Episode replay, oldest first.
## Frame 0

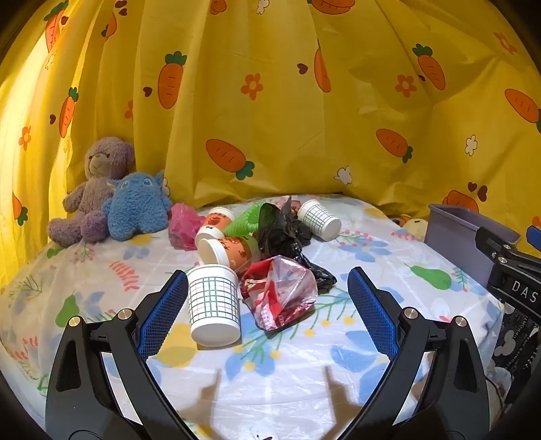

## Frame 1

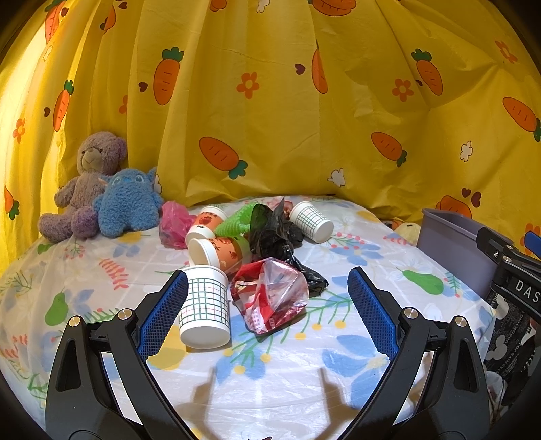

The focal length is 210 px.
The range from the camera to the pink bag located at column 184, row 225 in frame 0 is 37.0 cm.
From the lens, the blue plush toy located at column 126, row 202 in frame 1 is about 41.7 cm away.
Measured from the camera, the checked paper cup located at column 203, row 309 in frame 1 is 17.5 cm away.
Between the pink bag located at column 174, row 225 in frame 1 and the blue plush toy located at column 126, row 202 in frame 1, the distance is 18.7 cm.
